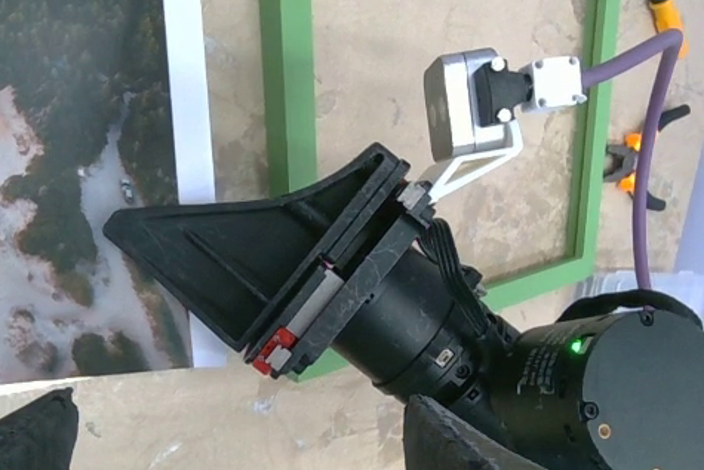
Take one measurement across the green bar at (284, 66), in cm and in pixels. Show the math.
Real size ≈ 2.7 cm
Endpoints: (263, 67), (314, 65)
Size in the image = √((314 − 263)² + (67 − 65)²) = 51 px
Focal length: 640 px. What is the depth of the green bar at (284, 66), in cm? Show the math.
Depth = focal length × real size / size in the image = 640 × 2.7 / 51 = 33.9 cm
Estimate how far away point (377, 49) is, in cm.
39.2
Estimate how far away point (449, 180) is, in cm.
25.4
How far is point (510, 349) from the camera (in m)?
0.24
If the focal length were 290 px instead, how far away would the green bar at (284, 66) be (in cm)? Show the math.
Depth = focal length × real size / size in the image = 290 × 2.7 / 51 = 15.4 cm
